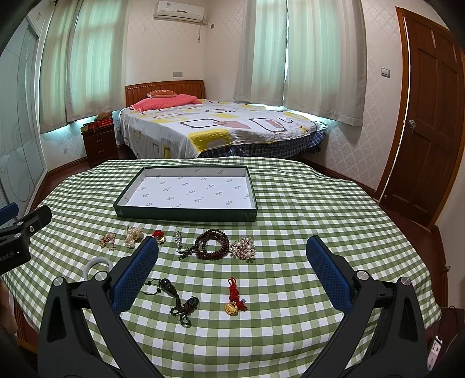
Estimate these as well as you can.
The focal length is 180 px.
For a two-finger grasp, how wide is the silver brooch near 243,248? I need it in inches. The silver brooch near 243,248 is roughly 1.7 inches across.
